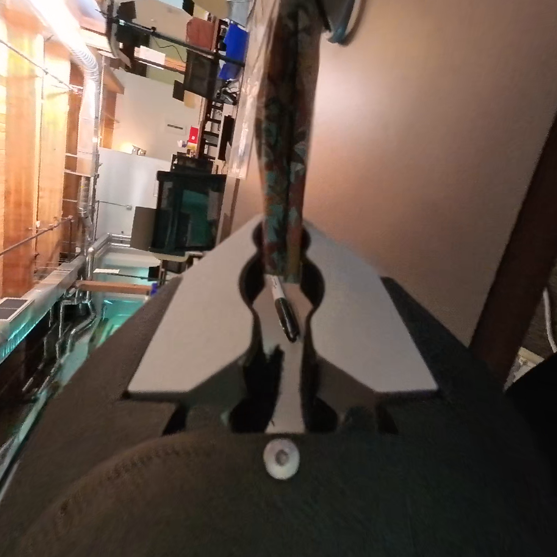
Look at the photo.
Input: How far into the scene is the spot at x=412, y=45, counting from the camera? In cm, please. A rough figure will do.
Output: 17 cm.
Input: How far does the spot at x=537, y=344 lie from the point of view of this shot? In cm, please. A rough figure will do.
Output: 81 cm.
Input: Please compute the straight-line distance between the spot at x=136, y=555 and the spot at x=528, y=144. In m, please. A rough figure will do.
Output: 0.16 m.
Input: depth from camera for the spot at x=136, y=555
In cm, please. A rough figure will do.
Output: 4 cm.
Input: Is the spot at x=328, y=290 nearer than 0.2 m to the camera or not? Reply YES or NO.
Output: YES.
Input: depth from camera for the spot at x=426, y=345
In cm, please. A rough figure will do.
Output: 8 cm.
